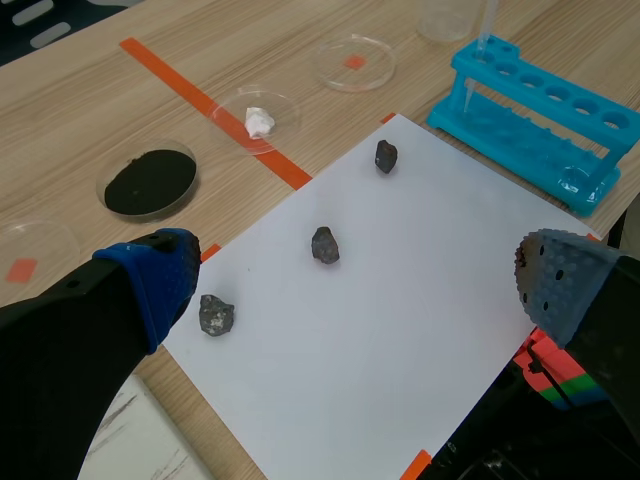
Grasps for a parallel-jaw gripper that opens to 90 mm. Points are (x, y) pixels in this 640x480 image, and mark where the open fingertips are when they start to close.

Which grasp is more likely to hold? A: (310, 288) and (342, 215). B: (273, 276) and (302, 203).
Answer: A

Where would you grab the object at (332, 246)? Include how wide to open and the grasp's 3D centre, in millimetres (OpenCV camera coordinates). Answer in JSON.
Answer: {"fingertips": [[299, 258], [346, 241]], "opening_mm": 40, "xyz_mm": [0, 2, 307]}

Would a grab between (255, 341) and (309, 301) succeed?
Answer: No

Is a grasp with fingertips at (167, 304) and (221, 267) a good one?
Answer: No

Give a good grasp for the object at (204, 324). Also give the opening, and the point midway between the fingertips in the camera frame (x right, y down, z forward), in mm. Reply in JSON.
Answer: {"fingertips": [[190, 340], [247, 299]], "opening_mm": 48, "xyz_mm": [-74, 51, 280]}

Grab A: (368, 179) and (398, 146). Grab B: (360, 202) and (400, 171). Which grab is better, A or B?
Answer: A

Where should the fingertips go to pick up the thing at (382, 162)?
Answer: [[362, 159], [408, 164]]

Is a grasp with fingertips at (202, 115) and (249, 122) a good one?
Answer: No

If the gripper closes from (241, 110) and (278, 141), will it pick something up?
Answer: Yes

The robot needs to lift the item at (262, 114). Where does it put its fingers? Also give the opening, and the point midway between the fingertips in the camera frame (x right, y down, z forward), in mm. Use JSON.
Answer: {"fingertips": [[235, 130], [284, 121]], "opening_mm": 49, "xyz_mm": [-62, -119, 384]}

